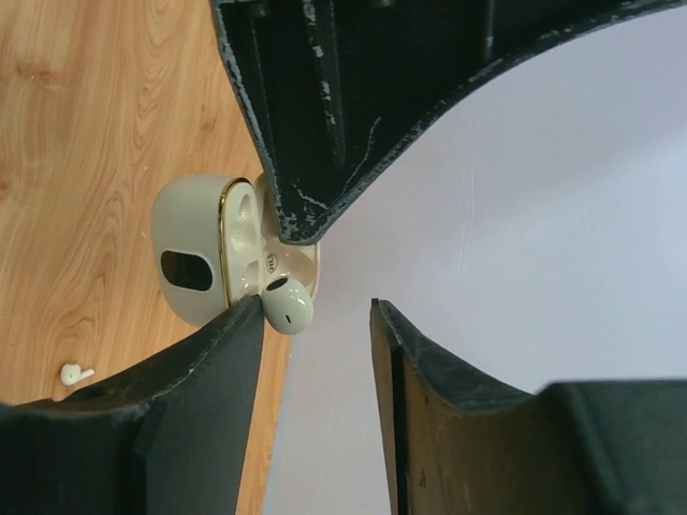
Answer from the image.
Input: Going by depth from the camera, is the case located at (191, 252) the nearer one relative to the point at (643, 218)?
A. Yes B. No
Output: A
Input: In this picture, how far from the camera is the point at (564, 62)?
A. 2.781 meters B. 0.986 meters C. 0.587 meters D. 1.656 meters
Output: C
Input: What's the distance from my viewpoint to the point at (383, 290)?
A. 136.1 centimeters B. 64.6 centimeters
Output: B
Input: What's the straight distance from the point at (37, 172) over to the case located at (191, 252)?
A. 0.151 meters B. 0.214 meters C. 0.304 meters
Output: C
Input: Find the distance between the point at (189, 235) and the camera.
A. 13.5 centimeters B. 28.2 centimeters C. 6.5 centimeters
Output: A
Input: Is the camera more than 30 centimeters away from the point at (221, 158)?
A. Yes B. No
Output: A
